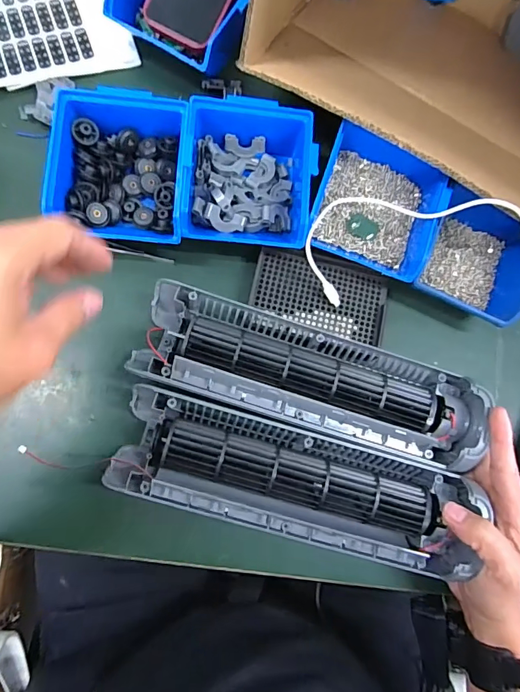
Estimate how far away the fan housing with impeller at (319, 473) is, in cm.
37.4
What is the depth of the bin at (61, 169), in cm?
42.1
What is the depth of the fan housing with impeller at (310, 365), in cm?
39.3
